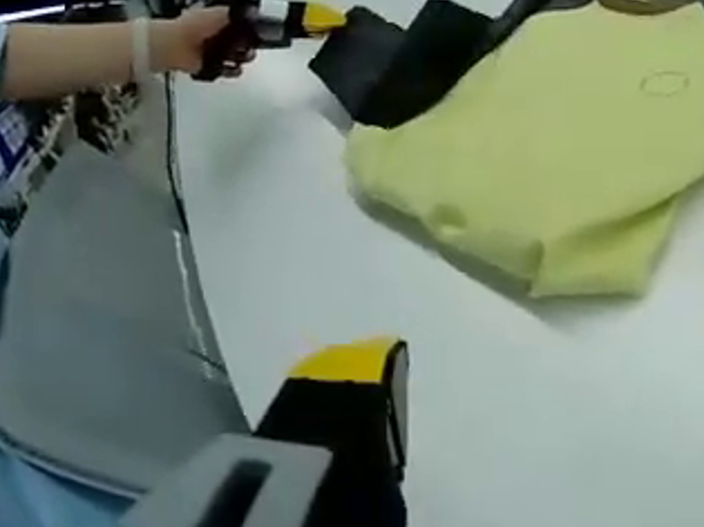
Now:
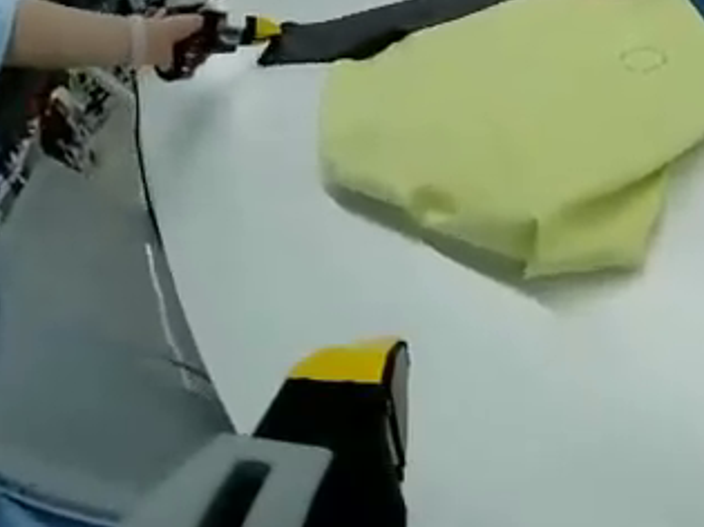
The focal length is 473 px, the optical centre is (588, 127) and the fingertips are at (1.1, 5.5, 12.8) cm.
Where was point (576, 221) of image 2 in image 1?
[581, 246]
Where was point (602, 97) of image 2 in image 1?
[620, 121]
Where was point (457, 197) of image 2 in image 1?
[469, 214]
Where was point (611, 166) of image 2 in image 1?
[621, 192]
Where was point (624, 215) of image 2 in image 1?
[629, 242]
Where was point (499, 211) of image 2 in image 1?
[508, 231]
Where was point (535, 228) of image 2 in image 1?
[541, 251]
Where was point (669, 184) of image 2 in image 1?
[677, 213]
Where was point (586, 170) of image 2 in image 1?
[596, 195]
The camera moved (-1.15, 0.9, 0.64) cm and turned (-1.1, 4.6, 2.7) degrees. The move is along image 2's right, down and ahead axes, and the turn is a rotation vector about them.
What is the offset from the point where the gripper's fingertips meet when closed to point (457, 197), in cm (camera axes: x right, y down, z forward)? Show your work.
In image 1: (469, 214)
Lens distortion: too large to triangulate
Depth by eye ≈ 22.5 cm
Right of the camera ≈ -6.5 cm
Down from the camera ≈ 3.5 cm
From the fingertips = (right, down, depth) - fingertips = (-6.5, 3.5, 22.5) - (1.1, 5.5, 12.8) = (-7.6, -2.0, 9.7) cm
Is that point where the fingertips would close? no
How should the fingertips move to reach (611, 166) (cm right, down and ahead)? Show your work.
In image 1: (621, 192)
Lens distortion: small
With the camera's turn undone = (621, 192) rotated by (1.1, -4.6, -2.7) degrees = (586, 182)
Disparity in x = 586 - 611 = -25 px
Pixels from centre = 586 - 588 = -2 px
Depth = (focal length × move right - pixels from centre × move ahead) / disparity = (473 × (-1.15) - (-2) × 0.64) / (-25) = (-543.95 - (-1.28)) / (-25) = -542.67 / (-25) = 21.7 cm
Right of the camera = (x - centre x) × depth / focal length = (611 - 588) × 21.7 / 473 = 1.1 cm
Down from the camera = (y - centre y) × depth / focal length = (166 - 127) × 21.7 / 473 = 1.8 cm
From the fingertips = (right, down, depth) - fingertips = (1.1, 1.8, 21.7) - (1.1, 5.5, 12.8) = (0.0, -3.7, 8.9) cm
Is that point where the fingertips would close? no
